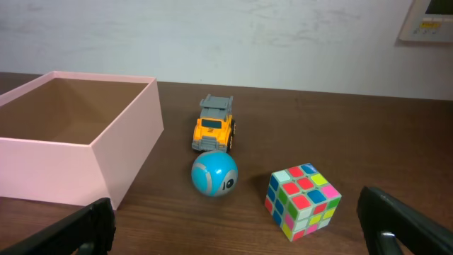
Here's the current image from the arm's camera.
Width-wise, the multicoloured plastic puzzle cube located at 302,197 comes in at 7cm.
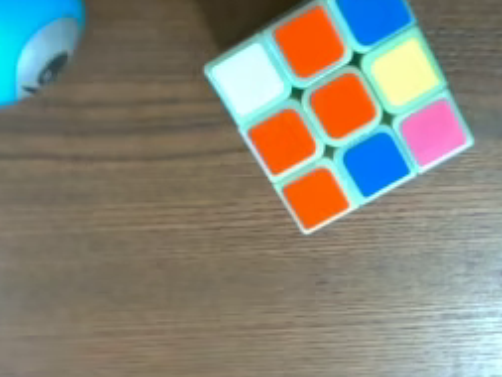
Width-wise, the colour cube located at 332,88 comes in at 6cm.
